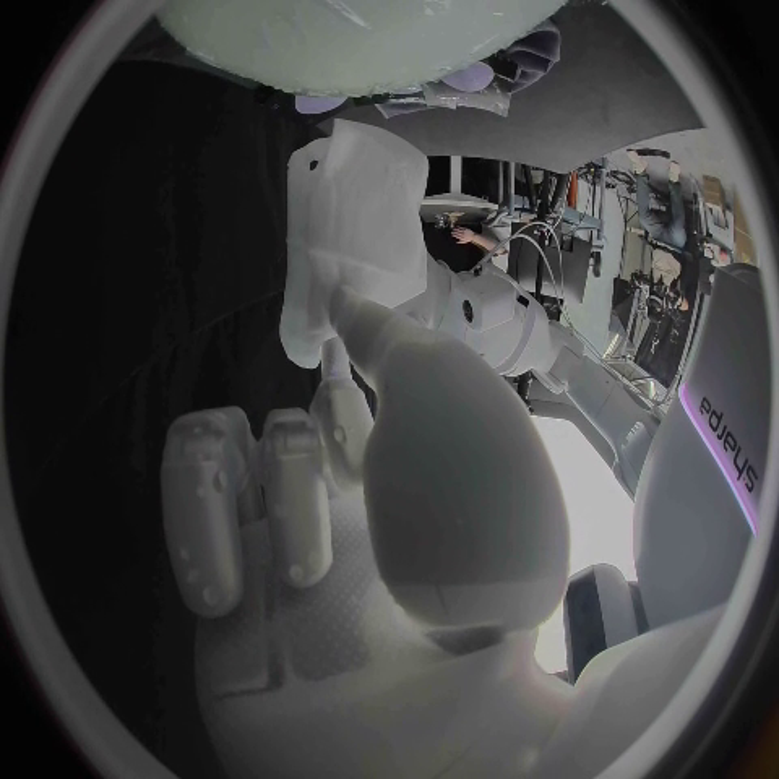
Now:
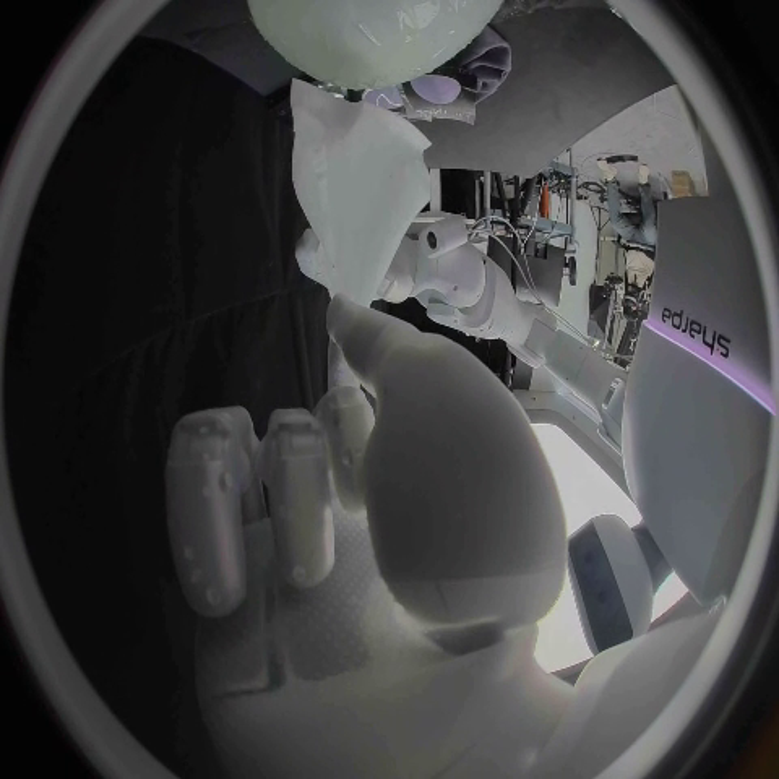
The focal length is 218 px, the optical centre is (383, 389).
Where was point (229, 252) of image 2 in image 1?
[232, 253]
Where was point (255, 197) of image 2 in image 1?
[259, 189]
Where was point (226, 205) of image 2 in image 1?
[226, 203]
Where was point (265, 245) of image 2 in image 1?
[272, 240]
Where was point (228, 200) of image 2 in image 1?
[228, 197]
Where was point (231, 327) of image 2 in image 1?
[238, 331]
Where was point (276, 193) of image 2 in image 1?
[283, 182]
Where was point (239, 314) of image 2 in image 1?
[246, 316]
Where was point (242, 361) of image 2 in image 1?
[251, 363]
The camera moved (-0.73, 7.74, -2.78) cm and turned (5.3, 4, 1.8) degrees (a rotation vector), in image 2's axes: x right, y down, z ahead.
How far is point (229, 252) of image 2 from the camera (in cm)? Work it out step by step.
Match in image 1: (232, 253)
Lens distortion: too large to triangulate
Estimated depth ≈ 49.6 cm
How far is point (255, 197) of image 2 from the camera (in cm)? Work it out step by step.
Match in image 1: (259, 189)
Lens distortion: too large to triangulate
Estimated depth ≈ 53.9 cm
